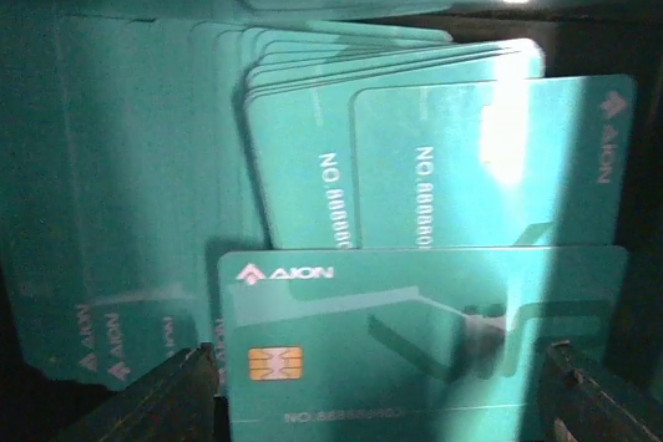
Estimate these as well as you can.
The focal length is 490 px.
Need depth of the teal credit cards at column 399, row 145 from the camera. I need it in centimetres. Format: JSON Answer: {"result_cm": 9.1}
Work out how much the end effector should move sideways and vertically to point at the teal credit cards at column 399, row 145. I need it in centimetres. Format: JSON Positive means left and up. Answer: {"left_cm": -0.4, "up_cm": 4.2}
